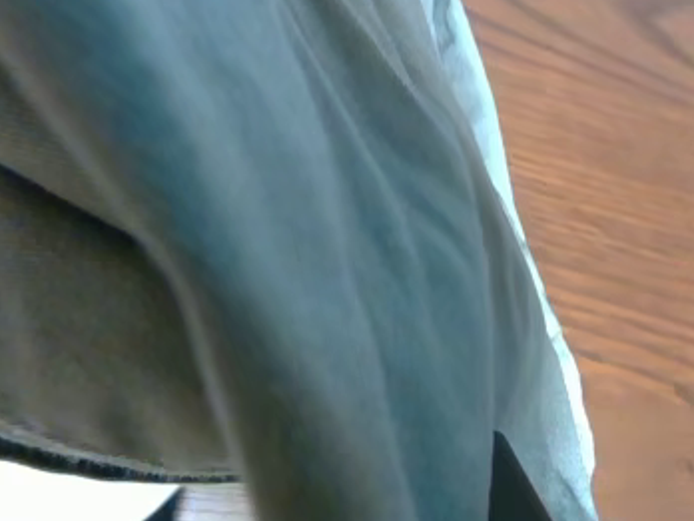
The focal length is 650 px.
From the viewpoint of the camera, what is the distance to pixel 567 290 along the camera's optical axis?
0.364 m

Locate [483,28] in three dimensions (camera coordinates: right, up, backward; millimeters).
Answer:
(81, 137, -373)

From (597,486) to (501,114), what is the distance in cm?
21.9

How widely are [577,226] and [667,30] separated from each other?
153 millimetres

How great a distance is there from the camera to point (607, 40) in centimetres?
39.0

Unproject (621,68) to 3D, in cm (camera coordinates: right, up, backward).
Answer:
(17.4, 12.1, -38.9)

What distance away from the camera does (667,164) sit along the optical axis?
15.23 inches

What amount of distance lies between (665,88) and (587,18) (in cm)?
6.8

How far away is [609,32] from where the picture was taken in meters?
0.391

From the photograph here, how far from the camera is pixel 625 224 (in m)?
0.376

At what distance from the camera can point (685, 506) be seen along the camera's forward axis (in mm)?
361

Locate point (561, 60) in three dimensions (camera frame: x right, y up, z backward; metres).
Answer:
(0.132, 0.123, -0.382)

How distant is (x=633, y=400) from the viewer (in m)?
0.363

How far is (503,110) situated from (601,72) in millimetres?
74

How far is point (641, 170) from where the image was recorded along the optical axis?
38.3 cm

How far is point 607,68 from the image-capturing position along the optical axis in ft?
1.270
